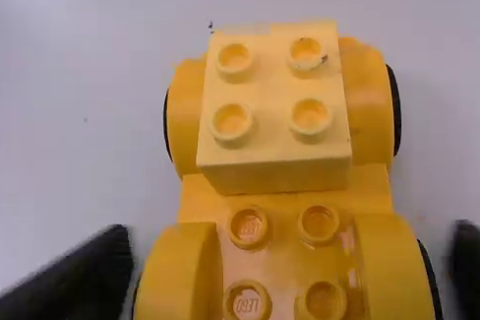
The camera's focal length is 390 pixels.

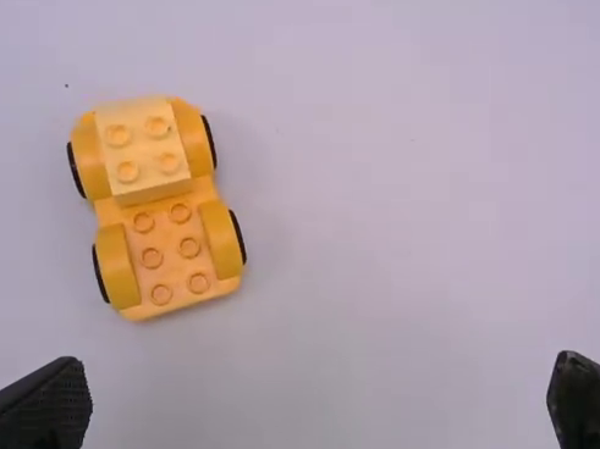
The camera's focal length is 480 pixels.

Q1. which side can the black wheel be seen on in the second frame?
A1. Left.

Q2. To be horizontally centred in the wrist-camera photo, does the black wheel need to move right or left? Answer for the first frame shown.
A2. Left.

